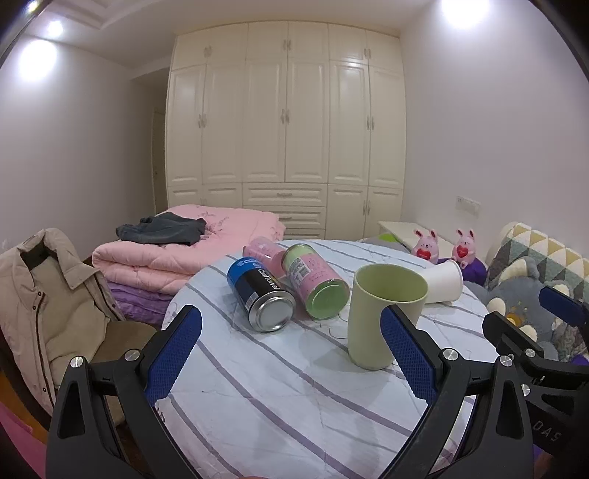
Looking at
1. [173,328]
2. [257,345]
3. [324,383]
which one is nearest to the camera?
[173,328]

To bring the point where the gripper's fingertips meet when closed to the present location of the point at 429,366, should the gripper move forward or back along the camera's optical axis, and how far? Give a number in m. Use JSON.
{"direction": "back", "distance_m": 0.070}

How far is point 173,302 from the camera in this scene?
1.071 ft

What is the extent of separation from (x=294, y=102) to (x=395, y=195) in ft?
4.303

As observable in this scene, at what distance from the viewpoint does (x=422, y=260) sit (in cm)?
48.3

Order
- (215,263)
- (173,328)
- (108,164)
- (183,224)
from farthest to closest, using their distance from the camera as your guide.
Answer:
(108,164)
(183,224)
(215,263)
(173,328)

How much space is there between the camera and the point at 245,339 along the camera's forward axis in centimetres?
25.6

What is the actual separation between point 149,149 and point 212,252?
3.201m

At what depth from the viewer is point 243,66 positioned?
1620mm

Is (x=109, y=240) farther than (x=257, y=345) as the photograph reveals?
Yes

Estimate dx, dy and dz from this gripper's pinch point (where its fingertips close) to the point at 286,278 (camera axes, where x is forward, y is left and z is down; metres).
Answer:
(0.279, 0.005, 0.031)

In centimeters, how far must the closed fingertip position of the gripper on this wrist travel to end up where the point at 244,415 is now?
12.8

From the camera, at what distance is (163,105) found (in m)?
2.798

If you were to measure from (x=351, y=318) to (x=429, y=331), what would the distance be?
0.148 metres

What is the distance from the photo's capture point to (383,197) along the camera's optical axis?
206.7 centimetres

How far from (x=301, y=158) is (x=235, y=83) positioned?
0.969 meters

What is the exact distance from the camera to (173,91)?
5.471 feet

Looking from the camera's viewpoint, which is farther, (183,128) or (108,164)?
(108,164)

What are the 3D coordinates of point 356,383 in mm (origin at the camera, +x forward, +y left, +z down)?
(193, -69, 144)

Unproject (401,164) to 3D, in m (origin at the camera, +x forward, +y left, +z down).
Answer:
(1.957, -1.103, -0.762)

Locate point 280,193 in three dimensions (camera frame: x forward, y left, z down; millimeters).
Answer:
(2046, 84, -447)

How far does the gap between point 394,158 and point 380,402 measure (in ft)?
7.298

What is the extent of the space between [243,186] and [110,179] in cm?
189.2

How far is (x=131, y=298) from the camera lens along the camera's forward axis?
0.867m

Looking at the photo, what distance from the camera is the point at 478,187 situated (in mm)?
1005

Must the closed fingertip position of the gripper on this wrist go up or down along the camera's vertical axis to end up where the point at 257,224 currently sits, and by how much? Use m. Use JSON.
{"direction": "up", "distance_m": 0.139}

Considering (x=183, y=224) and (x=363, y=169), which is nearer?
(x=183, y=224)
